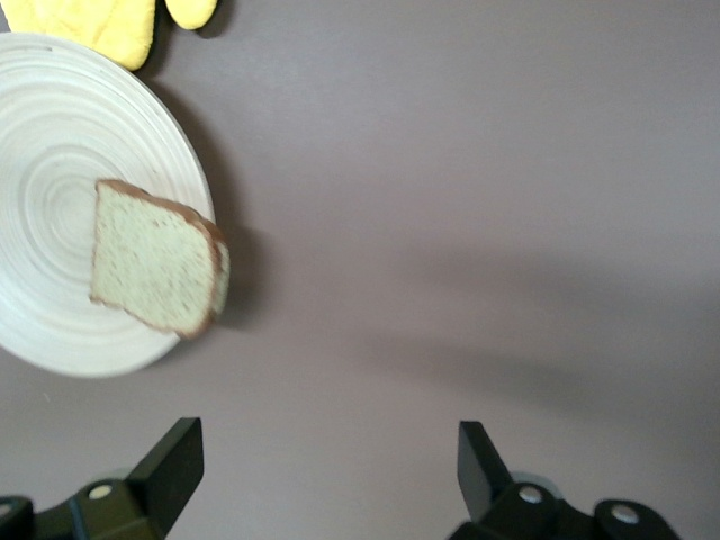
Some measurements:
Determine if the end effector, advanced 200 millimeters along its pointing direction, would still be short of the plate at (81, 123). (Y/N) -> Y
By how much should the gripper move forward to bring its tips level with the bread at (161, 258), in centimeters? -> The bread at (161, 258): 20.8 centimeters.
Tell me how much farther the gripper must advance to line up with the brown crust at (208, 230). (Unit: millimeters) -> Around 189 millimeters to go.
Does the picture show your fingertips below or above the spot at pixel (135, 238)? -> In the picture, the fingertips are below the spot at pixel (135, 238).
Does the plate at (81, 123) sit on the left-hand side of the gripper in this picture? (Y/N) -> Y
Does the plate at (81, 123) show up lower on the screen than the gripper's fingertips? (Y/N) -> N.
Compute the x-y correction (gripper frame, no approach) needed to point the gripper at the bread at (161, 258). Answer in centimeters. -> It's 15.6 centimeters to the left and 4.8 centimeters up.
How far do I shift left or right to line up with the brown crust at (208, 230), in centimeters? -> 10.9 centimeters to the left, approximately.
